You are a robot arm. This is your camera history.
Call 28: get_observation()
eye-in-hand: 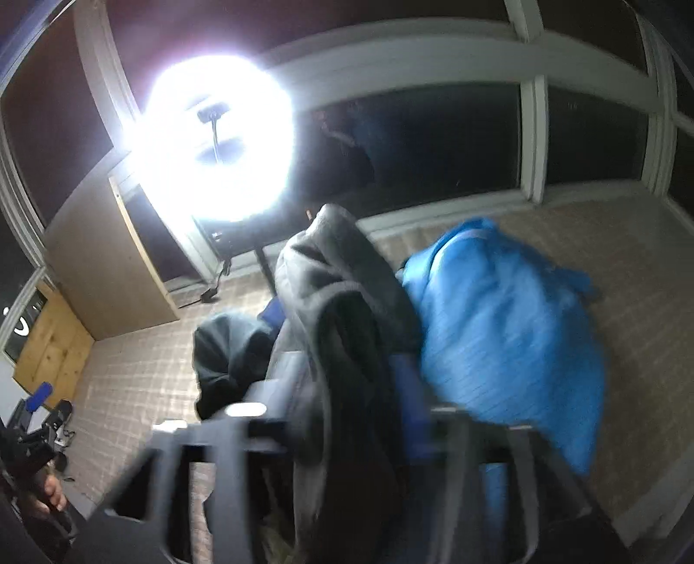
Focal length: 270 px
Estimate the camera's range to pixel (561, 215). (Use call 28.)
It's about 0.467 meters away.
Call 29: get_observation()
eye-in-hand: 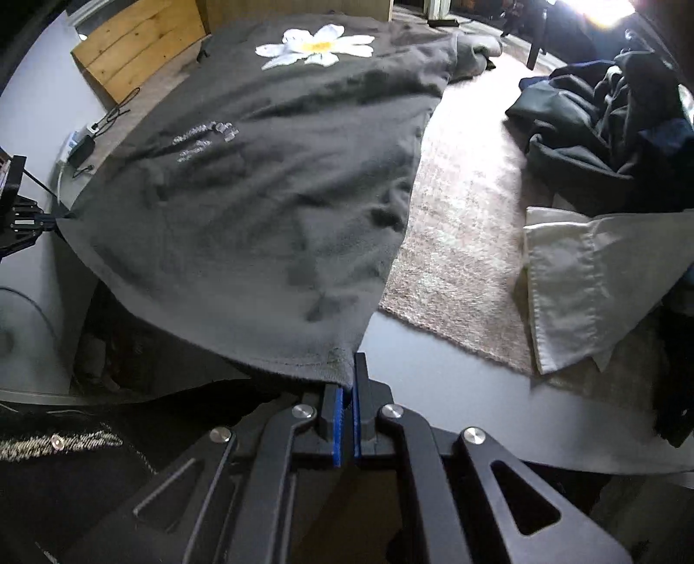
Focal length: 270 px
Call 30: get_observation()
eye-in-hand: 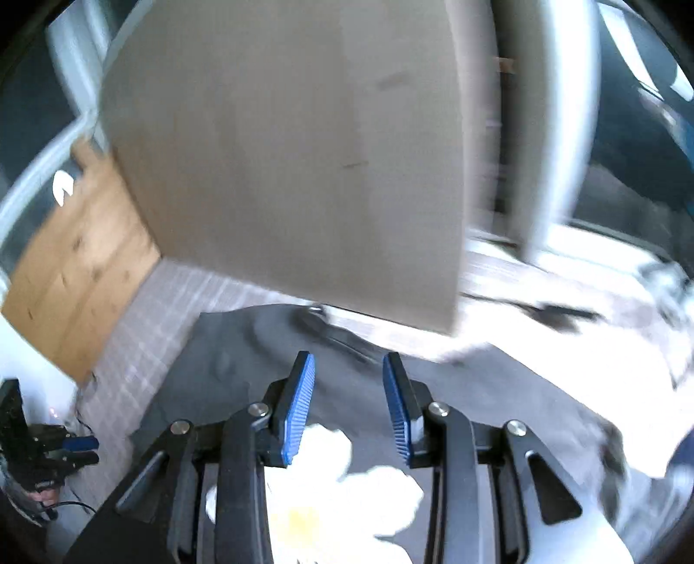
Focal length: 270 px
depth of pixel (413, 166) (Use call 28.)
Somewhere near 0.509 meters.
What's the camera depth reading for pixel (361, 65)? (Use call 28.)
The camera is 0.320 meters from pixel (361, 65).
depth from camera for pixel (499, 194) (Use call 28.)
0.536 meters from the camera.
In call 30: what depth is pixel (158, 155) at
The camera is 0.258 meters from pixel (158, 155).
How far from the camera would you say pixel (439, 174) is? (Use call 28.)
Maybe 0.518 meters.
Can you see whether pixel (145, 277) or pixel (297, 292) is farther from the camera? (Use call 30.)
My answer is pixel (145, 277).
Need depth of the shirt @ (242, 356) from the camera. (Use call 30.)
The shirt @ (242, 356) sits about 0.267 meters away.
